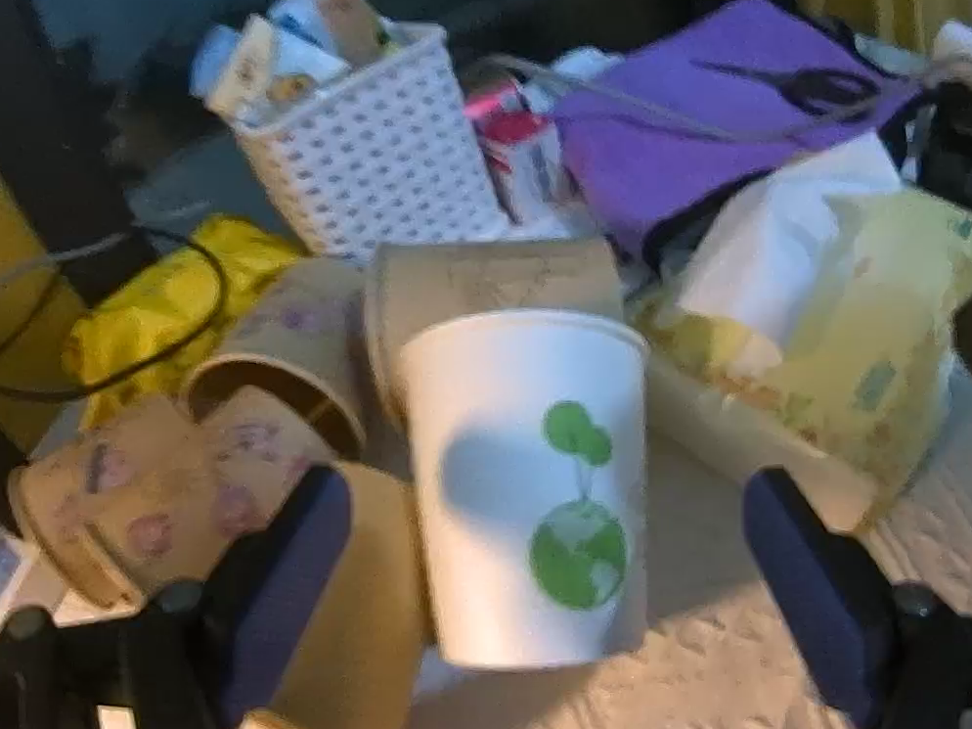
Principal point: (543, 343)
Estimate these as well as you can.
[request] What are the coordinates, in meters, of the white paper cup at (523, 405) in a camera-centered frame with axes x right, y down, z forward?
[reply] -0.005, 0.019, 0.135
